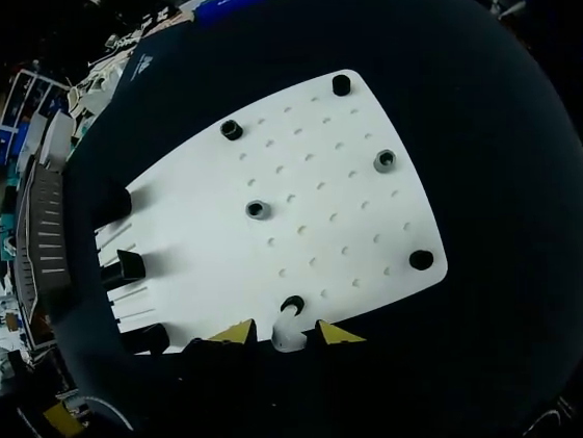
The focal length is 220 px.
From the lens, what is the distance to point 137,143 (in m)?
0.179

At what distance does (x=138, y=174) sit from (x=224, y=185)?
0.361ft

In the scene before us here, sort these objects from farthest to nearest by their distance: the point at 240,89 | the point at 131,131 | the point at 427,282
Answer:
the point at 131,131 > the point at 240,89 > the point at 427,282

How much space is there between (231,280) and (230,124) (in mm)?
104

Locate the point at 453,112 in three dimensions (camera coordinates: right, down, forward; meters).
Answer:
(0.124, -0.086, 0.121)

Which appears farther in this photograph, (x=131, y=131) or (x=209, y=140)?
(x=131, y=131)

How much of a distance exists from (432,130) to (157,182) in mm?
215

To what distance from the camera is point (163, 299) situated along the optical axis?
0.148 m

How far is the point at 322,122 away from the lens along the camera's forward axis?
0.132 metres

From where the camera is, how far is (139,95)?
191mm

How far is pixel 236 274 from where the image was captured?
0.136 meters

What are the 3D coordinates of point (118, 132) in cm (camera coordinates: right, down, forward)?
(-20.8, -11.2, 19.1)

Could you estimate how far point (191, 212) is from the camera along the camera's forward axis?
0.479ft

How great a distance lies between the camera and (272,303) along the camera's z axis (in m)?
0.130

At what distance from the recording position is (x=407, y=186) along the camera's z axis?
118 mm

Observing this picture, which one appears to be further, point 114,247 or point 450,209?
point 114,247

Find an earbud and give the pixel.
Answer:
(283, 341)

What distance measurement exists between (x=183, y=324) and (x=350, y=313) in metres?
0.126
